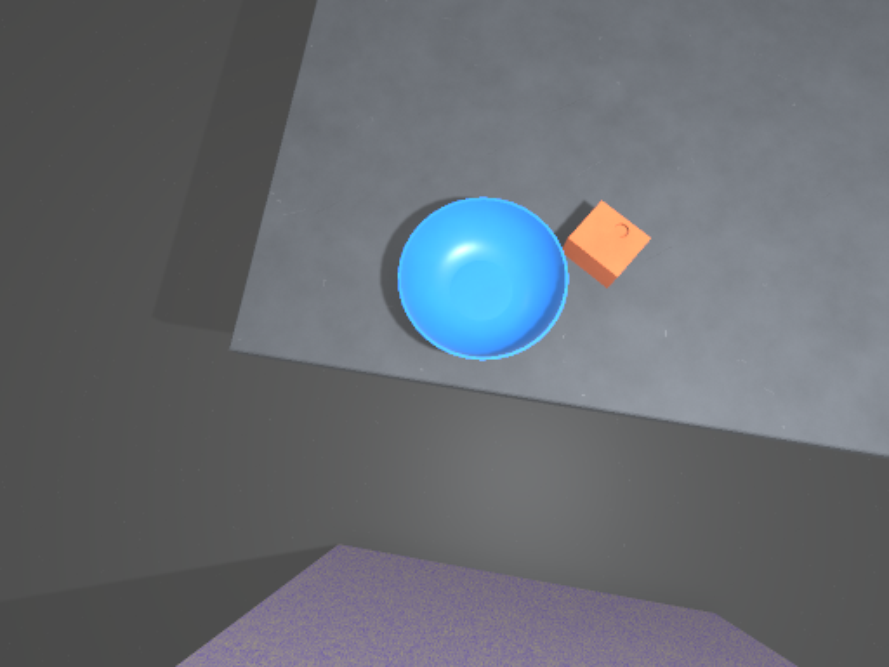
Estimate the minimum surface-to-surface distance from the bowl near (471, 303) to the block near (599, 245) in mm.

17

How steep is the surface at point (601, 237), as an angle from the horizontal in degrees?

0

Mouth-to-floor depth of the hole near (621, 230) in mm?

4

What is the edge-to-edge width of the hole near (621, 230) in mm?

16

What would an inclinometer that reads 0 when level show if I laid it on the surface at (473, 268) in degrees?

1

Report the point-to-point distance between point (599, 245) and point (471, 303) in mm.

143

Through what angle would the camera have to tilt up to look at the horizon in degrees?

78

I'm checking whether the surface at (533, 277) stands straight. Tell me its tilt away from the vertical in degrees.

52

